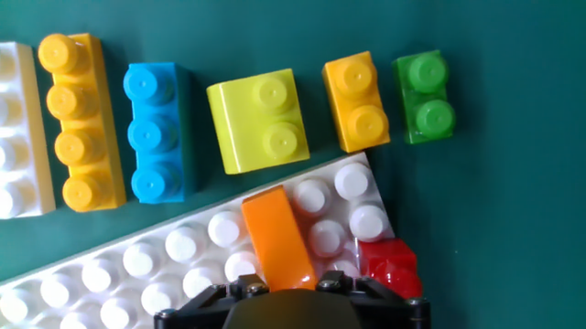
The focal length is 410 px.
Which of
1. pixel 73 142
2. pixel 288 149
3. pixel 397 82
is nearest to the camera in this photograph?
pixel 288 149

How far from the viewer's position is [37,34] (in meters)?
0.316

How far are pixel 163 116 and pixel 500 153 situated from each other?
0.838ft

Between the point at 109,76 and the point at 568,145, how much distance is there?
1.186 ft

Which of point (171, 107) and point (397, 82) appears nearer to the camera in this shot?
point (171, 107)

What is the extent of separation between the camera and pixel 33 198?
0.307m

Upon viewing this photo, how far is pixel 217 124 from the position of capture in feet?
0.956

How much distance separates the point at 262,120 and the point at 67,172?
0.550 ft

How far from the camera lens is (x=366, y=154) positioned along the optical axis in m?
0.327

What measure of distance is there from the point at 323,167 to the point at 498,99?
0.147 meters

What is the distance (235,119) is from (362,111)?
3.38 inches

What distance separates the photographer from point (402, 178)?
1.078 feet

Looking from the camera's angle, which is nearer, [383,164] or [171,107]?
[171,107]

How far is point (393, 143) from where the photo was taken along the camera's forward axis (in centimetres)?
32.6

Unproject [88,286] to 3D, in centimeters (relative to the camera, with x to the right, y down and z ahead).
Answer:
(-15.1, 8.5, 30.2)

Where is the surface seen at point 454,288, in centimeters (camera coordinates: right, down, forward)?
(12.9, 9.6, 33.9)

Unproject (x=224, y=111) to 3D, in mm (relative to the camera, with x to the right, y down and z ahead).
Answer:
(-49, -40, 285)

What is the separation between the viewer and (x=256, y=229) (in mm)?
276

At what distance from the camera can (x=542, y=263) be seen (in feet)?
1.103

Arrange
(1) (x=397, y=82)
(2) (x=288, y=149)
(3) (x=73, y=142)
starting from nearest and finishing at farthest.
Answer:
(2) (x=288, y=149) → (3) (x=73, y=142) → (1) (x=397, y=82)

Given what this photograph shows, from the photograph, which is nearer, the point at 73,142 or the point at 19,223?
the point at 73,142

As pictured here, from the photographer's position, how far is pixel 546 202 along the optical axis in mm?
331

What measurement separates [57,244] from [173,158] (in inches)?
5.31
